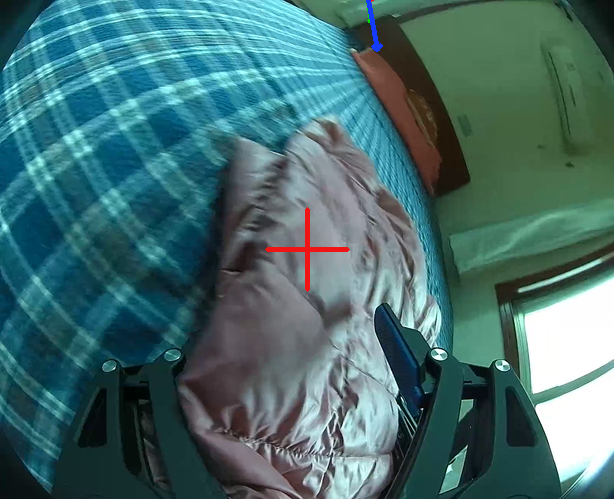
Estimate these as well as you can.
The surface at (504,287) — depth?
From where the picture was taken, the surface at (504,287) is about 909 mm away.
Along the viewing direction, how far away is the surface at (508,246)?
The distance from the camera to the surface at (508,246) comes out to 827 mm.
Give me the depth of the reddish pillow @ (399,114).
The range from the camera to the reddish pillow @ (399,114) is 1119 mm.
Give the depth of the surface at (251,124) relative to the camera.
The surface at (251,124) is at a depth of 161 mm.
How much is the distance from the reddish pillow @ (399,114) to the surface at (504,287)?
A string stretched from the reddish pillow @ (399,114) to the surface at (504,287) would measure 1109 mm.
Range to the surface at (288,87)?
From the lens, the surface at (288,87) is about 225 mm away.
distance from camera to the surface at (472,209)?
From the look of it, the surface at (472,209) is 1476 mm from the camera.
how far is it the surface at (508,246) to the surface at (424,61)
The estimated distance from the surface at (424,61) to the surface at (508,246) is 1427 mm.
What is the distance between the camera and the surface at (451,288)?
The estimated depth of the surface at (451,288) from the camera is 1147 mm.
